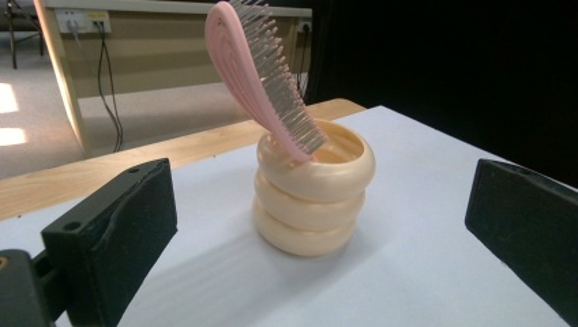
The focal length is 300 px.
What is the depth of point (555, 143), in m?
0.841
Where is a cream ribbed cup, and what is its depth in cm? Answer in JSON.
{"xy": [310, 192], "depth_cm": 22.7}
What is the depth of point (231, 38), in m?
0.161
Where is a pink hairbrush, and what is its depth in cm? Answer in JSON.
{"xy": [246, 51], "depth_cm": 15.9}
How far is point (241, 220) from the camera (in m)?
0.304
